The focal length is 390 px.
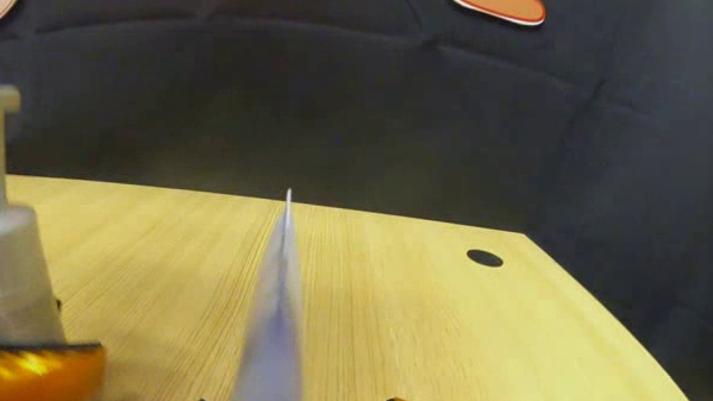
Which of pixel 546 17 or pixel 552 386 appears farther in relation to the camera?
pixel 546 17

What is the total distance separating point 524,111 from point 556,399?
45.2 cm

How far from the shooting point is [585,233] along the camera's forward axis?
63.6 cm

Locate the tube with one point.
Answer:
[266,364]

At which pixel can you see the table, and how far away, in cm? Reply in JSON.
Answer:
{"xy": [432, 329], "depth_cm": 33.6}

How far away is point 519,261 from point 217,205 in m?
0.466

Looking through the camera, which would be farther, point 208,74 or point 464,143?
point 464,143

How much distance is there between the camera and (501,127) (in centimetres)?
55.3

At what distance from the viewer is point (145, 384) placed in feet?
0.663

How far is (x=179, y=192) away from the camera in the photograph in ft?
1.948

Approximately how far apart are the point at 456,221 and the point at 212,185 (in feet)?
1.350

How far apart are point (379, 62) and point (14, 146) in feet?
2.273

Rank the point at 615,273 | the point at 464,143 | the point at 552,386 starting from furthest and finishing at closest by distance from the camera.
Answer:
the point at 615,273 > the point at 464,143 > the point at 552,386

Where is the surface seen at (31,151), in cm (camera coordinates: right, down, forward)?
(-60.7, -13.3, 53.6)

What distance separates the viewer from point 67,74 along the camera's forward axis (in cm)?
47.6

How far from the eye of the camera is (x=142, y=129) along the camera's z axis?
0.540m

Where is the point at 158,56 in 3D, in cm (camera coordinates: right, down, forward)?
(-28.0, -25.6, 48.3)

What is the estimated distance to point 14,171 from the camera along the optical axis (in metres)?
0.553

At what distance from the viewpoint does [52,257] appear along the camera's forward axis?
33.1cm
